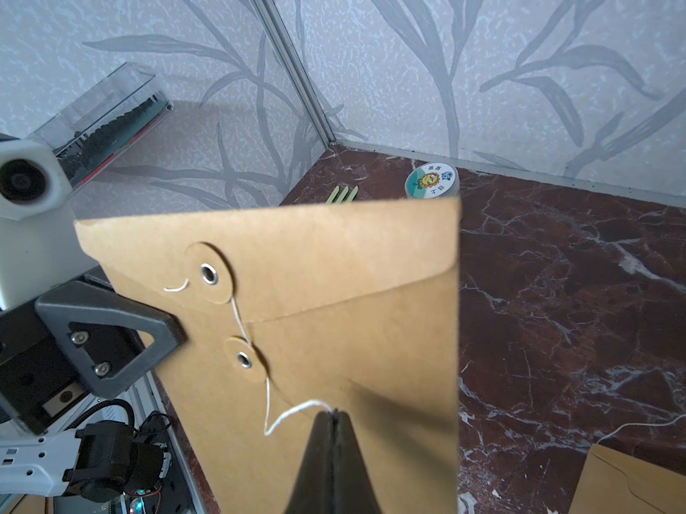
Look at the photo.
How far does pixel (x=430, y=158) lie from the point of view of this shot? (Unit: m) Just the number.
0.651

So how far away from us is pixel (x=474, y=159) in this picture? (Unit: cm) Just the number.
60.8

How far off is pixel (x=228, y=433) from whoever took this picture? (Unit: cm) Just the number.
16.5

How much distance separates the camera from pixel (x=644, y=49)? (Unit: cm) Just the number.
35.0

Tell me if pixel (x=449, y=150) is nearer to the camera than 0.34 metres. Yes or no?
No

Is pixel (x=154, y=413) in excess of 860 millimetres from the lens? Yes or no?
No

